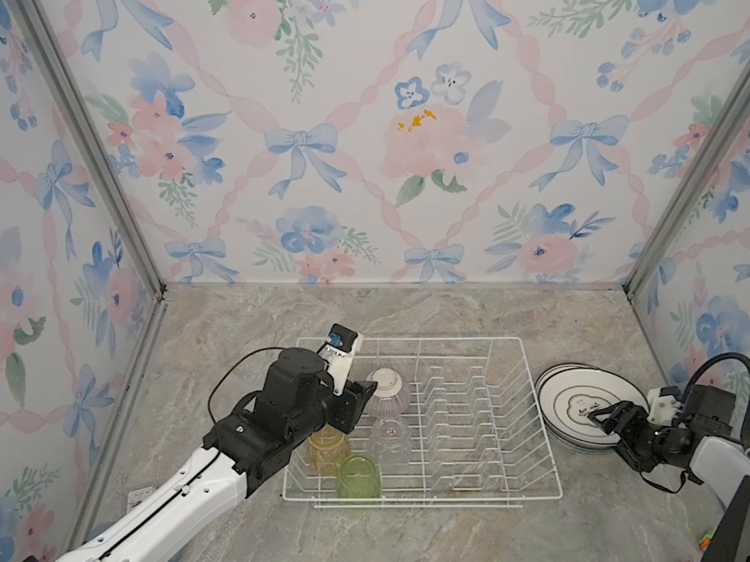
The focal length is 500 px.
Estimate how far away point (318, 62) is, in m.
0.874
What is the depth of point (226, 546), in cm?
84.6
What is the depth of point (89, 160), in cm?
96.0
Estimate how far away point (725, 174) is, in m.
0.964
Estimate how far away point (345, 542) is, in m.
0.847
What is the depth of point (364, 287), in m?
1.224
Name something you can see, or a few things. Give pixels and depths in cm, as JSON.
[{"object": "clear glass cup", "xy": [390, 437], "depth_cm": 85.4}]
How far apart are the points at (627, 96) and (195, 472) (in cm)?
96.2
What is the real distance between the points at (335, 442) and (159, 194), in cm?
65.9
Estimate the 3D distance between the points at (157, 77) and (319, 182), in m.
0.344
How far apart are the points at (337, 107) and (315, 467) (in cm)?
66.6
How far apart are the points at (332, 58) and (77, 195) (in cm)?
54.0
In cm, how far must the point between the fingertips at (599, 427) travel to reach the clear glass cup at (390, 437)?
39.6
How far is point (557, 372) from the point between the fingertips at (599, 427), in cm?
14.6
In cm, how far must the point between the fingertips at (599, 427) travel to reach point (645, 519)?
17.0
